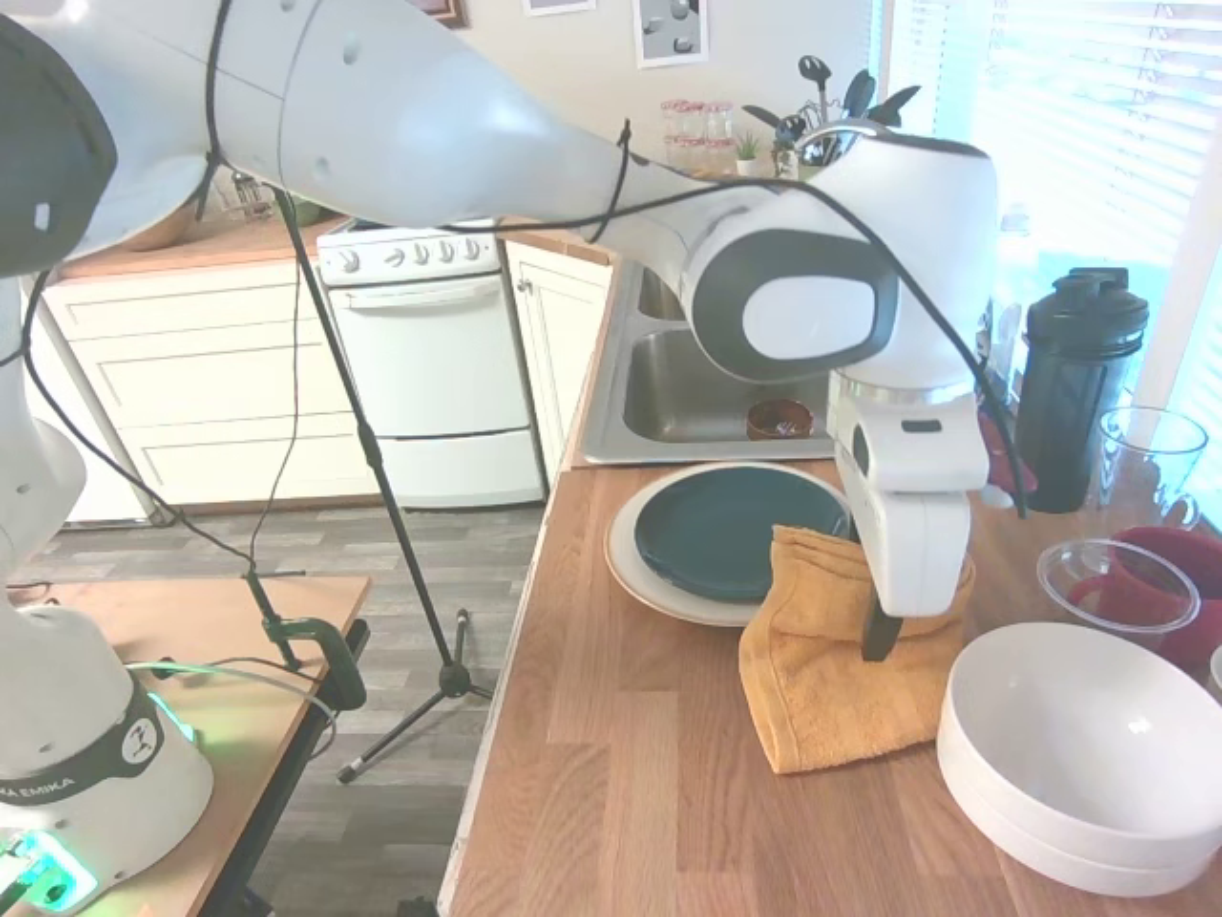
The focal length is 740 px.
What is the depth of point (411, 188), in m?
0.360
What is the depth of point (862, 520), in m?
0.498
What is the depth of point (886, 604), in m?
0.431
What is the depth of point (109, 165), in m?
0.330
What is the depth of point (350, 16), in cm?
32.6
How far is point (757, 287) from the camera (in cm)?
38.0
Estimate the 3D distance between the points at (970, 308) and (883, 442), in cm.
8.6
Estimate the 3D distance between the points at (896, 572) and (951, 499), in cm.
5.0
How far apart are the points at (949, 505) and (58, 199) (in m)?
0.457
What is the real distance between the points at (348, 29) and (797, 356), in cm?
26.4
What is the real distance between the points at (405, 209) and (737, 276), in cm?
17.2
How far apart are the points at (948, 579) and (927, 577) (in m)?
0.012
